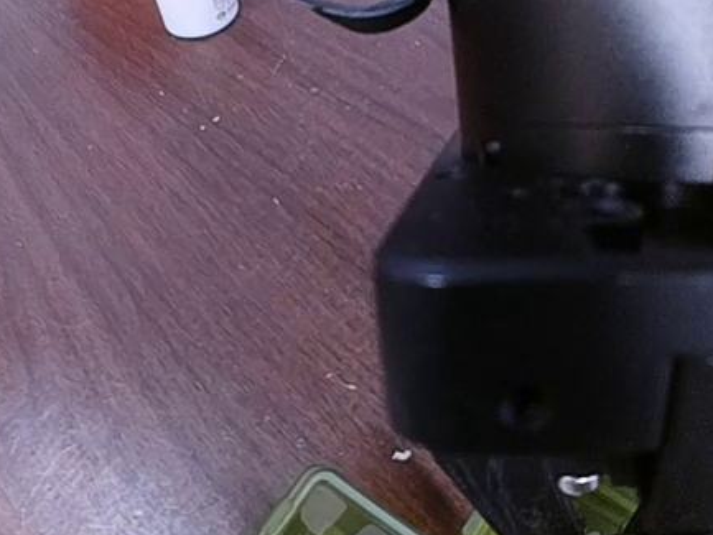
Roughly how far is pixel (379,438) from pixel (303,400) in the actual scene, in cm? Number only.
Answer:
2.4
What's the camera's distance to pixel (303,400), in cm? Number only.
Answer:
15.3
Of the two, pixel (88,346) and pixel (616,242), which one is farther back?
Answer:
pixel (88,346)
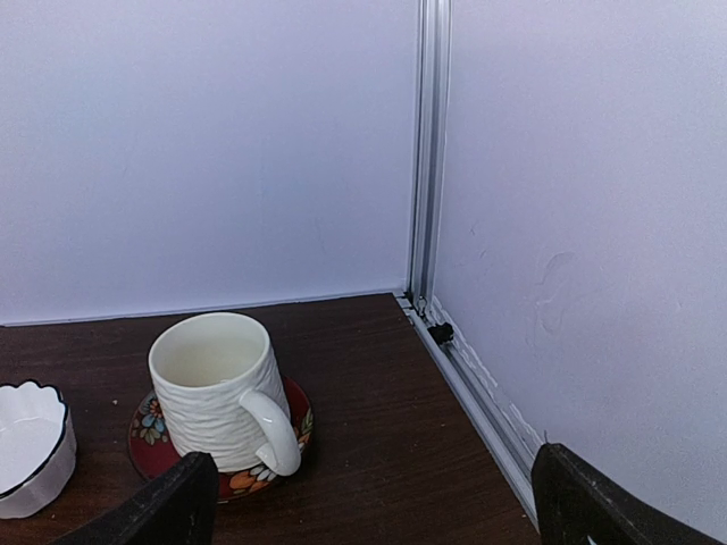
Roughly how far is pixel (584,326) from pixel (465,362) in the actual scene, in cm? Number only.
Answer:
21.0
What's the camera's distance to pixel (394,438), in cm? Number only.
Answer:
29.8
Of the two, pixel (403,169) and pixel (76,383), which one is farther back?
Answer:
pixel (403,169)
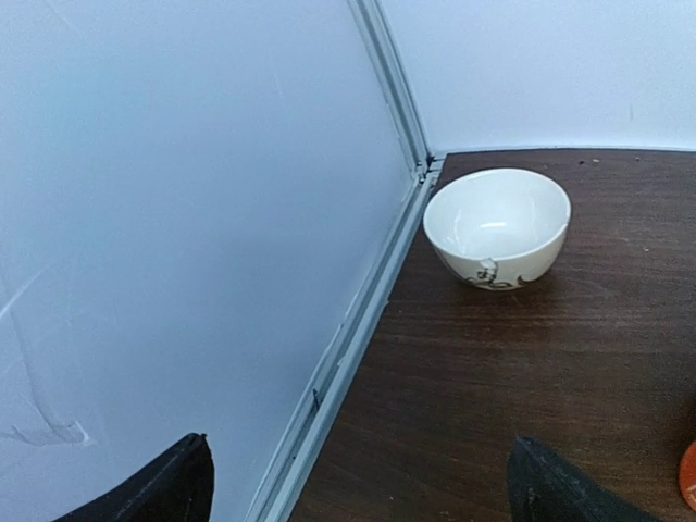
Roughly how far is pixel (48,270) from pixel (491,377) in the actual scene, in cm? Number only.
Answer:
28.4
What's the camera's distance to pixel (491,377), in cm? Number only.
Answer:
24.1
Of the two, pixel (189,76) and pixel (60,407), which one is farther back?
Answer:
pixel (189,76)
